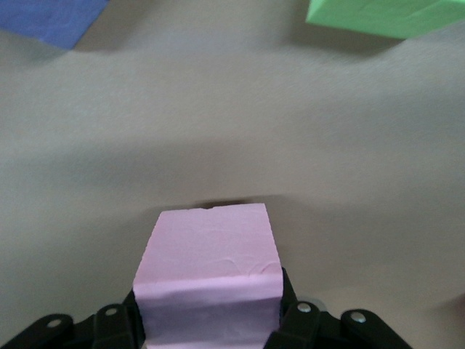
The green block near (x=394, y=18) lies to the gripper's right.
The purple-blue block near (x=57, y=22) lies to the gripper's left.
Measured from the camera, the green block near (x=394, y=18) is 13.3 cm away.
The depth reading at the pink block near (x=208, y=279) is 11.1 cm.
